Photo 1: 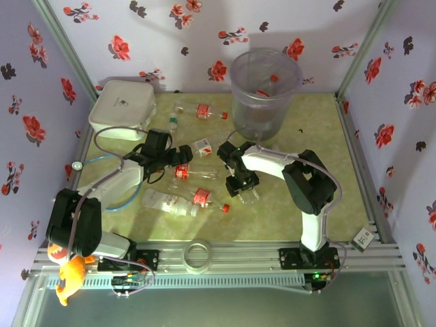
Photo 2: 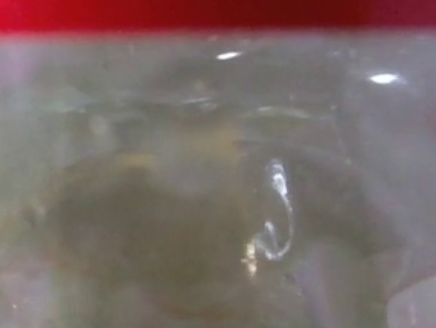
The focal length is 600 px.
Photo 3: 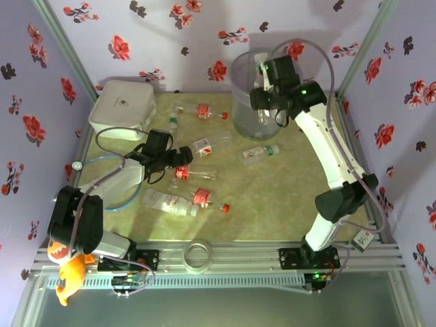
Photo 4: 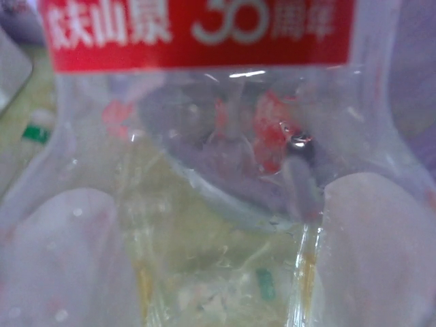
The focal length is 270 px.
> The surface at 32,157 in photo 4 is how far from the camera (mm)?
Roughly 457 mm.
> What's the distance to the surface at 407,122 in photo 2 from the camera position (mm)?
Around 74 mm.
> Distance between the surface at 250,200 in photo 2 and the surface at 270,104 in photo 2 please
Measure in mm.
They're about 12 mm apart.
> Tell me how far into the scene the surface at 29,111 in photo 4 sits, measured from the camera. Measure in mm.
490 mm.
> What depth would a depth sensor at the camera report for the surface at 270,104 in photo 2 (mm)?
Its depth is about 71 mm.
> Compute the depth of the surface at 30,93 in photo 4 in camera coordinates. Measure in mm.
Estimated at 502 mm.
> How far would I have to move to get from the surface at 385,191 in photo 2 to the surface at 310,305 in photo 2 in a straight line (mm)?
Estimated: 18 mm.
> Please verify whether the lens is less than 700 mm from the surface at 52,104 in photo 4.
yes
